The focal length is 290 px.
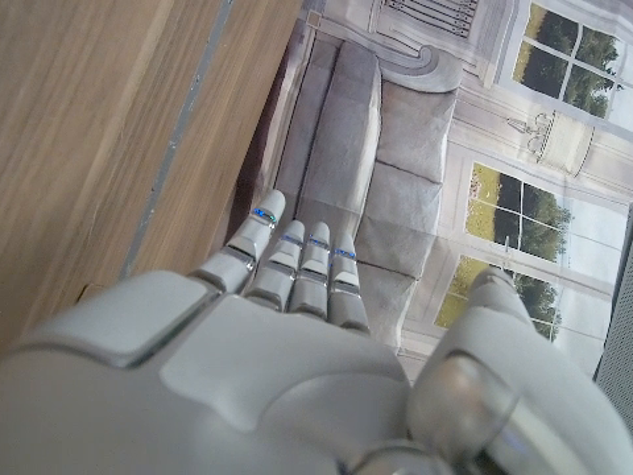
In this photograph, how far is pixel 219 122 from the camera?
1.335 feet

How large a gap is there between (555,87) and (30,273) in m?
0.88

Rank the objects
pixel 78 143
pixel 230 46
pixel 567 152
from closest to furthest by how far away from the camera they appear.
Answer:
pixel 78 143, pixel 230 46, pixel 567 152

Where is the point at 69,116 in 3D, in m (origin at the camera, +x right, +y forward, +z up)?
(-0.137, 0.191, 0.062)

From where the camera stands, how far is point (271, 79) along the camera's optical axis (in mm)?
567

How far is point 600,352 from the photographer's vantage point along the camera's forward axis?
1.909 feet

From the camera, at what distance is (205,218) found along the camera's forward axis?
476mm

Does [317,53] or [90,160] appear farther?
[317,53]

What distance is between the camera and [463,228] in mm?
560

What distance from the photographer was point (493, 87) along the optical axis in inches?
23.64

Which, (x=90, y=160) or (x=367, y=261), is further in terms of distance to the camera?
(x=367, y=261)

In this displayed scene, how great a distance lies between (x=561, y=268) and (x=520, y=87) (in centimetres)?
38.3

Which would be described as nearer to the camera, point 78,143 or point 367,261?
point 78,143

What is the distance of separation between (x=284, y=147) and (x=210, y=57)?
255mm

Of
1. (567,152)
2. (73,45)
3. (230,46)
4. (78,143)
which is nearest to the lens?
(73,45)

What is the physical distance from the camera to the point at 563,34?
590 millimetres

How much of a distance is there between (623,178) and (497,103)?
0.37 meters

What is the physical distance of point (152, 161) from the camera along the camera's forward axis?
0.29 m

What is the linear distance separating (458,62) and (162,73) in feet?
1.93

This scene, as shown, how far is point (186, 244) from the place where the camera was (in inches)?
17.32

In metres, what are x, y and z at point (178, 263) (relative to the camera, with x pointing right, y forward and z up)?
(-0.184, 0.435, -0.034)

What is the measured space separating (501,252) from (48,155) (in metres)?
0.65

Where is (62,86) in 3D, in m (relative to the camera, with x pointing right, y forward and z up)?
(-0.132, 0.181, 0.074)
